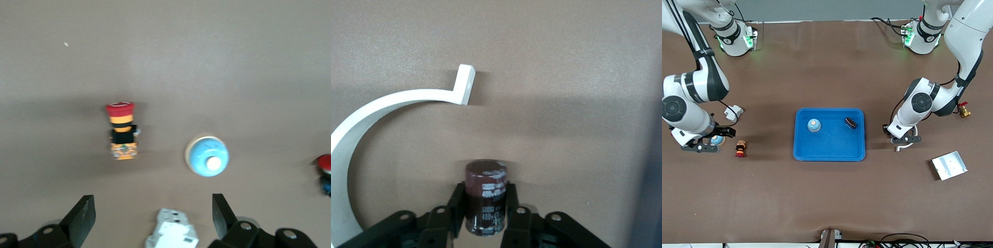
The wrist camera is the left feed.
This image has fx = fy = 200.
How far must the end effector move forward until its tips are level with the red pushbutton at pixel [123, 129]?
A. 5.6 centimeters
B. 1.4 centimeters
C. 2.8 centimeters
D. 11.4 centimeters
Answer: D
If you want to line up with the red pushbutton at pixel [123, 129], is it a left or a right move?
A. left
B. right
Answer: A
